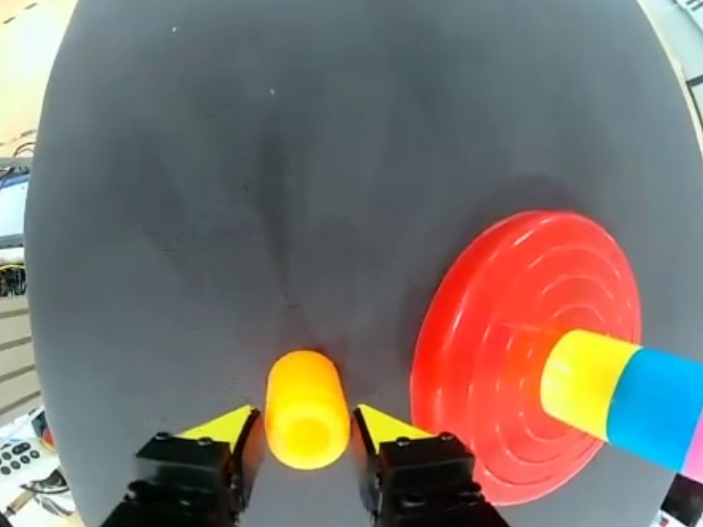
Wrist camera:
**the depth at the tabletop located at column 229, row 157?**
142 millimeters

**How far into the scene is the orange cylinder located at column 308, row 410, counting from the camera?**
93 millimeters

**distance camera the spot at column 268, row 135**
145 millimeters

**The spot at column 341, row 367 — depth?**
148 millimeters

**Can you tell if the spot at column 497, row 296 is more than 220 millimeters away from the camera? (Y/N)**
N

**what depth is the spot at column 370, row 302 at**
151 millimeters

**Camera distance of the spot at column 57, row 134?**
125 millimeters

